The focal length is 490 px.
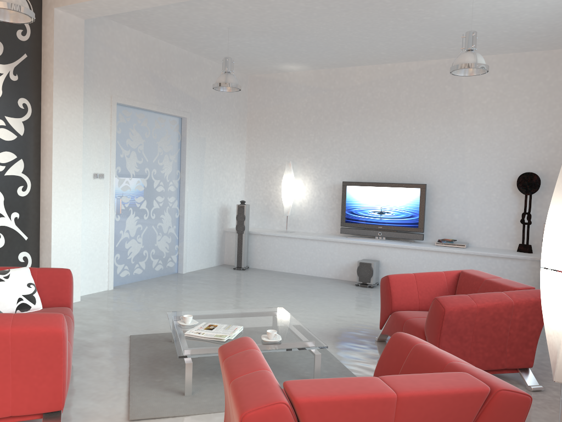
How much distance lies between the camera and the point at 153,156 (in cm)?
720

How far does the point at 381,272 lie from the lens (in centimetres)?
746

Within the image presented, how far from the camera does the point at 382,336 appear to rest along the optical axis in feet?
15.3

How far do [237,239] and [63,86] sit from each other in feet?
12.4

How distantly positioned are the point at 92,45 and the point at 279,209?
4243mm

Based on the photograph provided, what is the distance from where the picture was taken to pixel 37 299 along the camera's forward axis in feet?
12.9

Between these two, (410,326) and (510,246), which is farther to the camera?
(510,246)

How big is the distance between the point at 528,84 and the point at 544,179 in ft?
4.53

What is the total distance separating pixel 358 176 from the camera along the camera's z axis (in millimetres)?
8212

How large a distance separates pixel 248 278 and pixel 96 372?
4.00m

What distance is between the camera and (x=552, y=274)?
2.77 meters

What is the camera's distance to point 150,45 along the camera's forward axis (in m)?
6.87

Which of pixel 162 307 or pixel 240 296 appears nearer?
pixel 162 307

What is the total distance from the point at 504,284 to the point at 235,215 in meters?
5.74

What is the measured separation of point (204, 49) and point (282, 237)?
3249 mm

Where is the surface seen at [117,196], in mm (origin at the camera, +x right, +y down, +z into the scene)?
(-2222, -198, 6622)

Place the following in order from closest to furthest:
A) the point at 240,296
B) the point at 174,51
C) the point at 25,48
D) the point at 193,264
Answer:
1. the point at 25,48
2. the point at 240,296
3. the point at 174,51
4. the point at 193,264

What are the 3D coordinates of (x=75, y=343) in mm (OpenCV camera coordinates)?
(-1829, 1180, 4332)

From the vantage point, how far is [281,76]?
8.83 meters

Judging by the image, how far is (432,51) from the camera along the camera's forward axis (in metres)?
7.11

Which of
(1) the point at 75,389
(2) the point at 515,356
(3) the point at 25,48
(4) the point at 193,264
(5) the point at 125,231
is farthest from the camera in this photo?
(4) the point at 193,264

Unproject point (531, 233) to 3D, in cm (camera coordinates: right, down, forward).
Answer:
(361, 32, 702)

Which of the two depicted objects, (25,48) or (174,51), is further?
(174,51)
